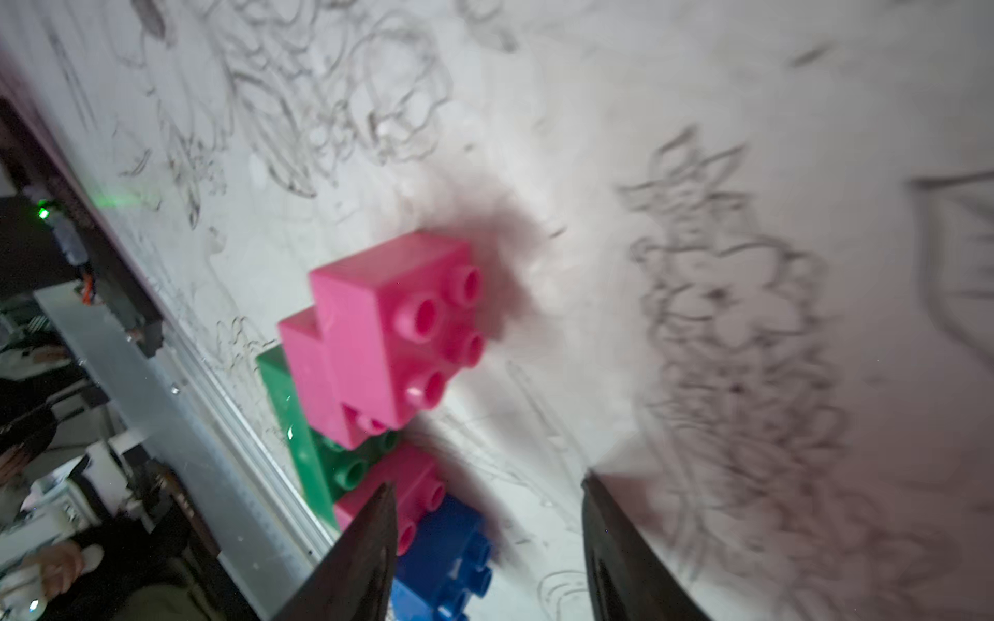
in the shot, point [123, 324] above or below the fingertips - above
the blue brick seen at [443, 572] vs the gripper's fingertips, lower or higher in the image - lower
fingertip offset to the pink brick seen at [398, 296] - left 18 millimeters, up 59 millimeters, back 2 millimeters
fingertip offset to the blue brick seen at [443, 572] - left 15 millimeters, down 32 millimeters, forward 0 millimeters
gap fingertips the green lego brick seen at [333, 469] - 52 millimeters
